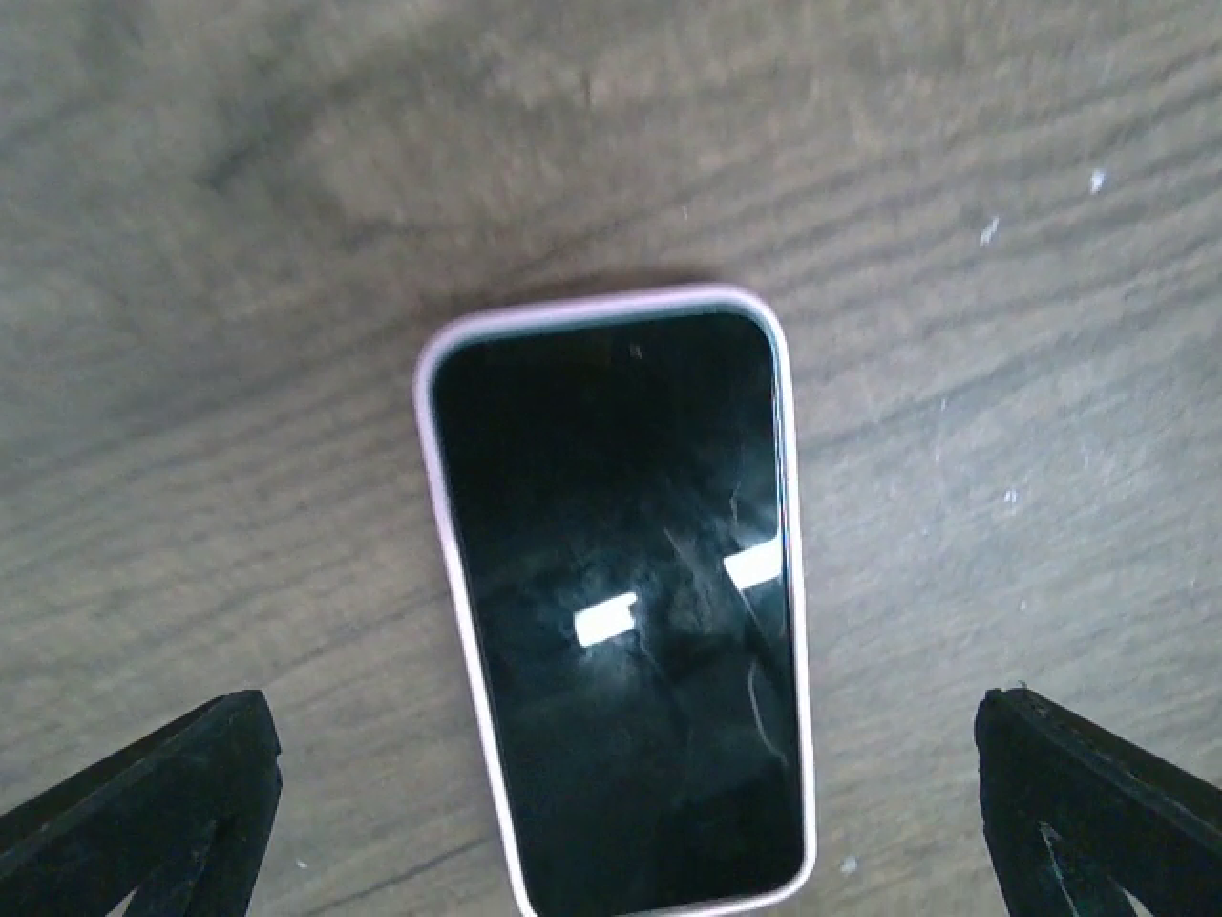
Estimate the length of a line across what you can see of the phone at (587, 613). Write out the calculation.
True size ≈ 7.7 cm
Edges: (459, 629), (802, 588)
Size in the image = sqrt((802 - 459)^2 + (629 - 588)^2) = 345 px
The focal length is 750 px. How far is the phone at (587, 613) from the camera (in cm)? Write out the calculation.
Depth = focal length * true size / size in the image = 750 * 7.7 / 345 = 16.7 cm
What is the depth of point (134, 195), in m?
0.146
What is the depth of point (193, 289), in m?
0.151
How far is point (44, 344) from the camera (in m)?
0.150
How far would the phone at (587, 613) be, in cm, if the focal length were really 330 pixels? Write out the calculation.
Depth = focal length * true size / size in the image = 330 * 7.7 / 345 = 7.4 cm
